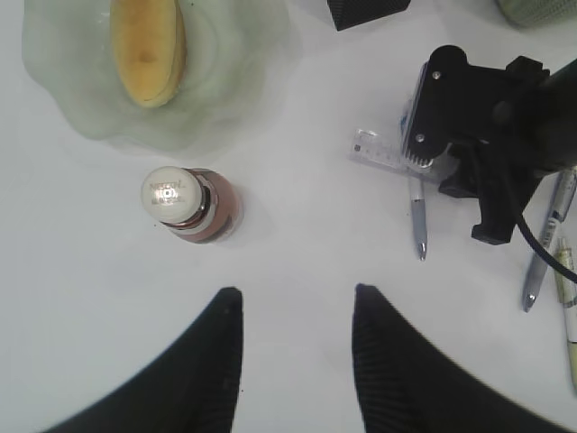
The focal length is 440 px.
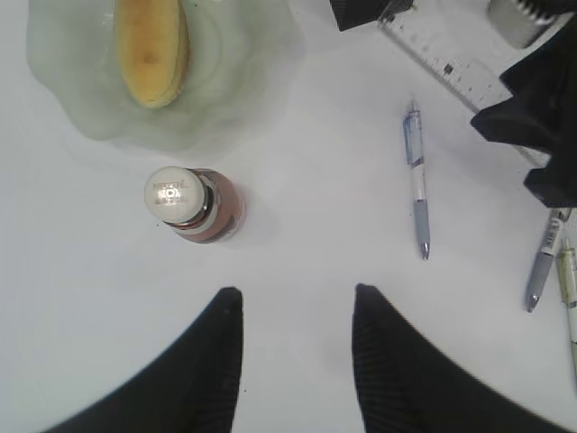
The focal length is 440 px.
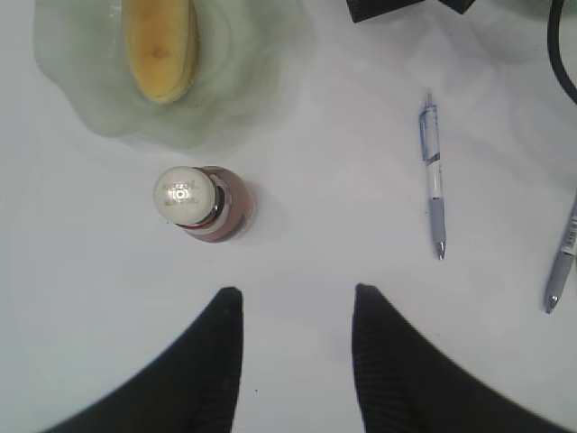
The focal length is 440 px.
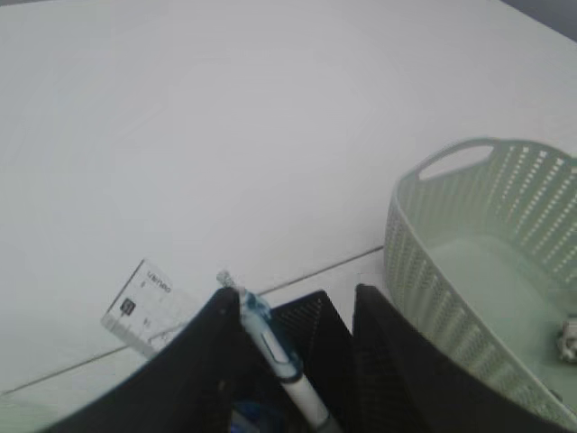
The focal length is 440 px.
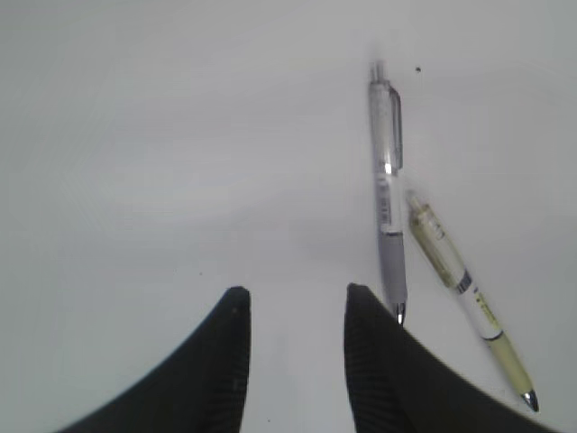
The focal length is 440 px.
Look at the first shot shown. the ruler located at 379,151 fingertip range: 318 mm
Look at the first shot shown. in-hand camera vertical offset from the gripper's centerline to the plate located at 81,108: 11 mm up
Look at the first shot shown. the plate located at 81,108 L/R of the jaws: left
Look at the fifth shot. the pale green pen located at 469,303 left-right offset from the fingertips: 97 mm to the right
